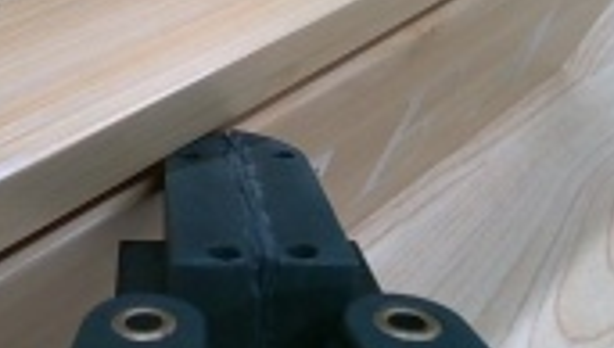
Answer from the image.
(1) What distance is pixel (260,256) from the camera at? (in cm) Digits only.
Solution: 7.8
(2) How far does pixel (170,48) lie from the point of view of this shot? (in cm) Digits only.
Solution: 8.4
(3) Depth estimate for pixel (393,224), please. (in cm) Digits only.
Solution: 20.9
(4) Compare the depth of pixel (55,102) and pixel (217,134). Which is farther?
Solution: pixel (217,134)
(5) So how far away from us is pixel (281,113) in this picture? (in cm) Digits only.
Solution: 10.3
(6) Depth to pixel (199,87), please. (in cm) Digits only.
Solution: 8.4
